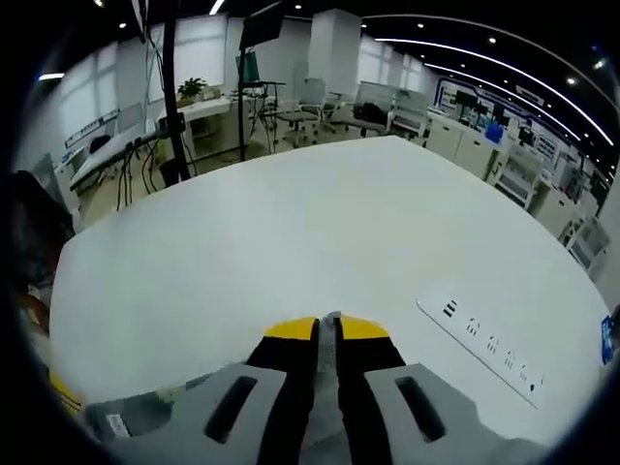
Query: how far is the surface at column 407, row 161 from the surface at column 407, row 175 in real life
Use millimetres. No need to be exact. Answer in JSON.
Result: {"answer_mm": 118}
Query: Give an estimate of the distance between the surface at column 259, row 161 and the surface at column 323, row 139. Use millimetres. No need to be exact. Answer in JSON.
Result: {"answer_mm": 2807}
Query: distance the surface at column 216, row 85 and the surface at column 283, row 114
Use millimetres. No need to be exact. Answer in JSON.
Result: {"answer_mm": 2075}
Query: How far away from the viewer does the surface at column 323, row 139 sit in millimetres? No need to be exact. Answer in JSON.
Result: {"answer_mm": 2999}
